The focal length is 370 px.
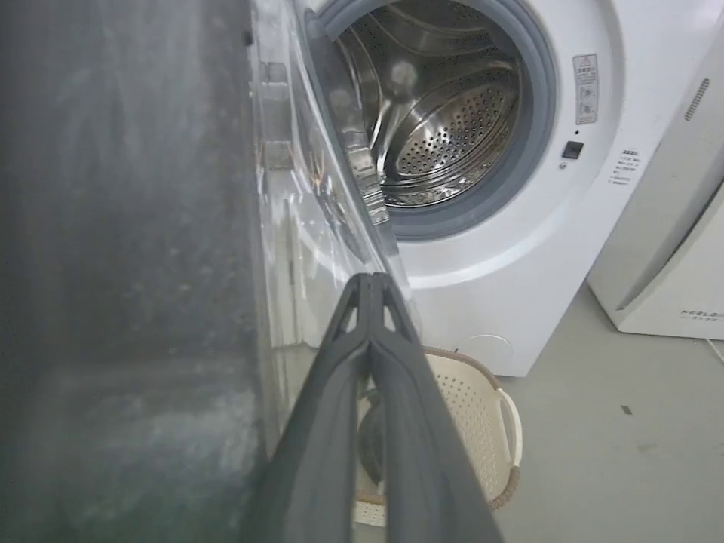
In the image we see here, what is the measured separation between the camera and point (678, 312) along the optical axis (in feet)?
2.696

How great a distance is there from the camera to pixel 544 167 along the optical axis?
1.580 feet

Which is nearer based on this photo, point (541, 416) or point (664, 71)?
point (664, 71)

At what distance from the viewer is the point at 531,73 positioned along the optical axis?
41.0cm

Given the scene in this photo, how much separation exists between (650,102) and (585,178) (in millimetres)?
111

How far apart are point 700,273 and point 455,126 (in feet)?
2.021

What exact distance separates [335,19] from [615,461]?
0.824 meters

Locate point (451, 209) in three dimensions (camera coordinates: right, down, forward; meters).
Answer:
(0.134, -0.094, 0.552)

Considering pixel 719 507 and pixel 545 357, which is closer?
pixel 719 507

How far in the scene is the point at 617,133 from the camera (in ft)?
1.398

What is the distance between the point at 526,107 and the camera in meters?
0.448

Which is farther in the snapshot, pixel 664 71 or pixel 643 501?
pixel 643 501

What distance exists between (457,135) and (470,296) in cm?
35.7

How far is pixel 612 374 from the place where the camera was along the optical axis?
79.5 centimetres

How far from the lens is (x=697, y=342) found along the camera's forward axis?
88.4 centimetres

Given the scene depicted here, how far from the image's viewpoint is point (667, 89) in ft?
1.287

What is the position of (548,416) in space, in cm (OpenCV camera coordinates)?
(36.0, 28.2, 70.2)
